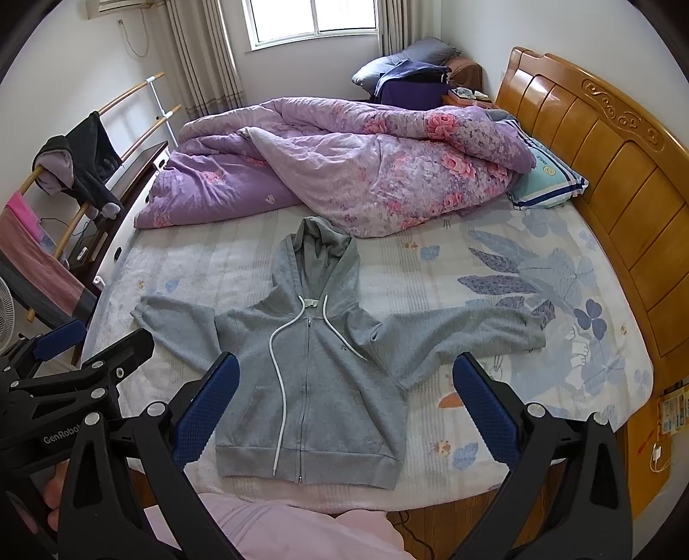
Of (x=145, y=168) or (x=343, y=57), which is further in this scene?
(x=343, y=57)

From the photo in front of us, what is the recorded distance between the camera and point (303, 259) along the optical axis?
2.403 ft

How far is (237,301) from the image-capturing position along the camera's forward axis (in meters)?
0.692

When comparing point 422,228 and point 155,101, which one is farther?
point 155,101

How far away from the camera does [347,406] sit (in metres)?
0.514

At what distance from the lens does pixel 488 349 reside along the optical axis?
549 mm

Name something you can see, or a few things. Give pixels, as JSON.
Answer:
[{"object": "fan", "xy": [6, 314]}]

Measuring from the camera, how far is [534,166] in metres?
0.701

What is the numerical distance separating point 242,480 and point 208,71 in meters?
3.357

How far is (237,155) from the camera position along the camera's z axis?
98.1cm

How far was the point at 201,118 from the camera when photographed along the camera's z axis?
1110mm

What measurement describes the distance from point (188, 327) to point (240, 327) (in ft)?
0.590

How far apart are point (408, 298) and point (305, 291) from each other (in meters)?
0.264

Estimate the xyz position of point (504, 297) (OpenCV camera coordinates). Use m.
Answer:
(0.439, 0.047, 0.635)

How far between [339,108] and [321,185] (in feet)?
1.580

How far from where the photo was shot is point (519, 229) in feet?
2.510

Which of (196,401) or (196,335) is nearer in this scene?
(196,401)

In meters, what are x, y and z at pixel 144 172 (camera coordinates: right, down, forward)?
(-1.596, -0.865, 1.542)
